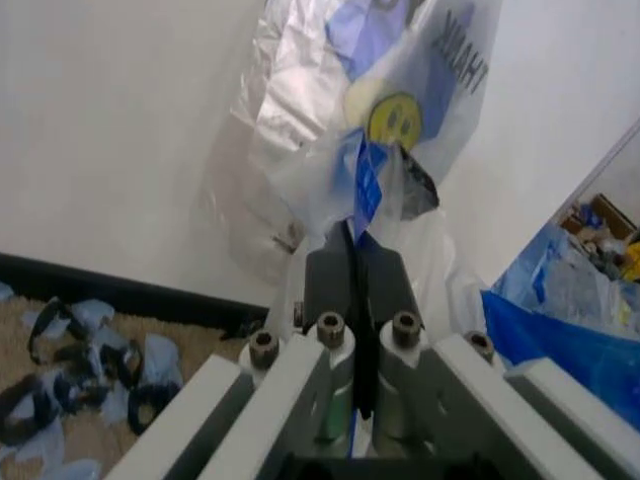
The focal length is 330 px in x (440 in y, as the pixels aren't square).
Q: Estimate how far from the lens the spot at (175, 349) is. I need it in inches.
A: 18.9 inches
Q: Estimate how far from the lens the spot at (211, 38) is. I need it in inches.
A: 12.9 inches
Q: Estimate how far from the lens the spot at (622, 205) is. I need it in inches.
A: 139.4 inches
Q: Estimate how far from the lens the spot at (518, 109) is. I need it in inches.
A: 19.4 inches
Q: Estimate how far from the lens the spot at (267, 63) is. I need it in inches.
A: 12.7 inches
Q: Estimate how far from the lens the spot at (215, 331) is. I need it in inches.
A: 21.3 inches
